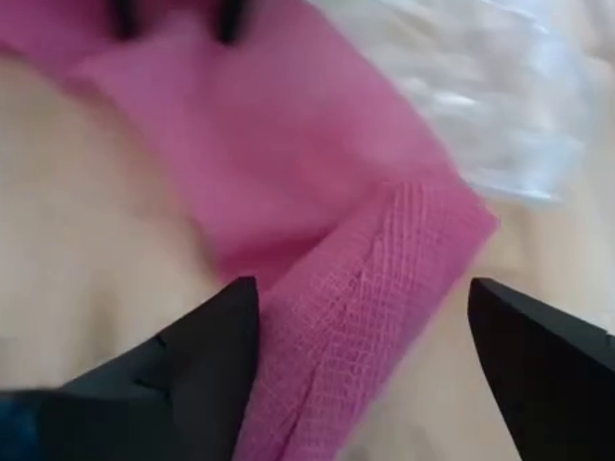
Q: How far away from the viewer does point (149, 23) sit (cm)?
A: 14.1 cm
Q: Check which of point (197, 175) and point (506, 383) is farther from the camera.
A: point (197, 175)
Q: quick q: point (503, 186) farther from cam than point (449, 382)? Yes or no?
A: yes
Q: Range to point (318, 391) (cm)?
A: 9.9 cm
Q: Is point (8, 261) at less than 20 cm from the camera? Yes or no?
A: yes
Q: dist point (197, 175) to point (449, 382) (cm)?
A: 10.0 cm
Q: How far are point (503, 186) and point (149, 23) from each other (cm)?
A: 14.4 cm
